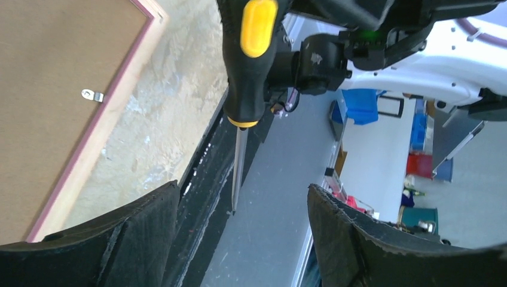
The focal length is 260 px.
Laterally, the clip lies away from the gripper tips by 14.0 centimeters to the left.
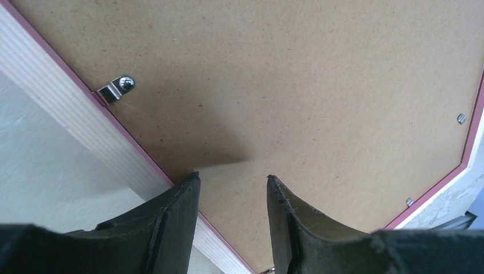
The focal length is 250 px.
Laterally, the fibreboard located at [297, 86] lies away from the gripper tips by 4.2 centimeters to the right.
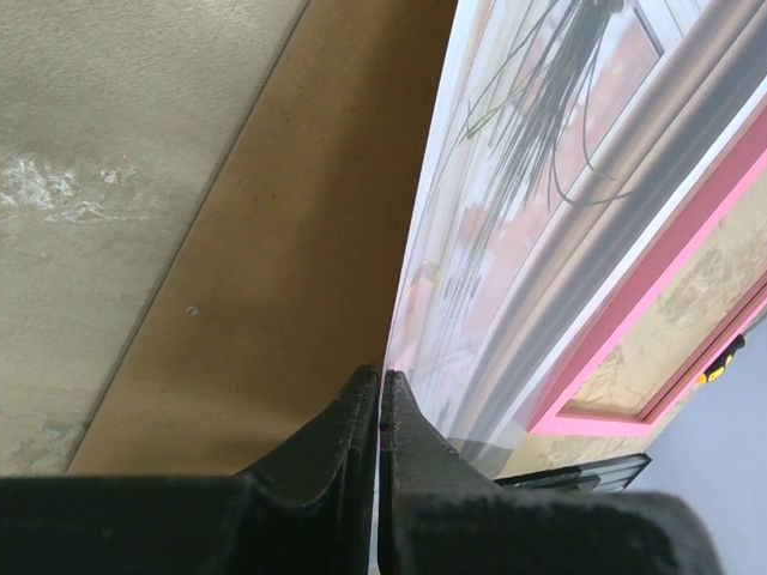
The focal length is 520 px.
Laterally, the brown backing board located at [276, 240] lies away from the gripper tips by 4.3 centimeters to the left.
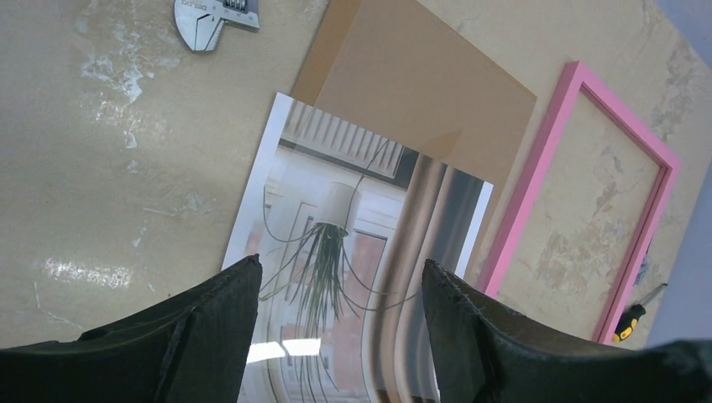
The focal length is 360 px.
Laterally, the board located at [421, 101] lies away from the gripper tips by 7.6 centimeters to the right.
